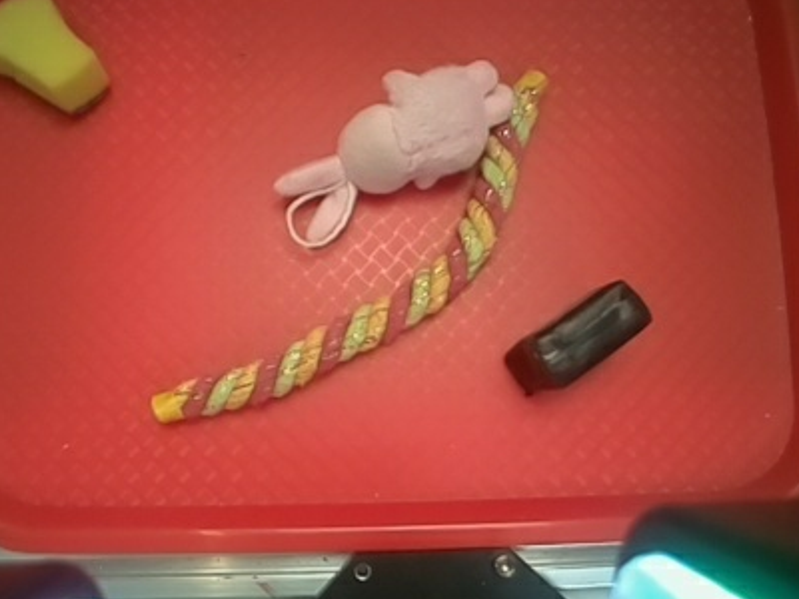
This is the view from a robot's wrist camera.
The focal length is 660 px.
Taking depth into account, the tray at pixel (130, 280) and the black box at pixel (578, 336) are 196 mm apart.
Looking at the tray at pixel (130, 280) and the black box at pixel (578, 336), the camera sits closer to the black box.
The estimated length of the black box at pixel (578, 336) is 61 mm.
Side to side, the width of the black box at pixel (578, 336) is about 23 mm.
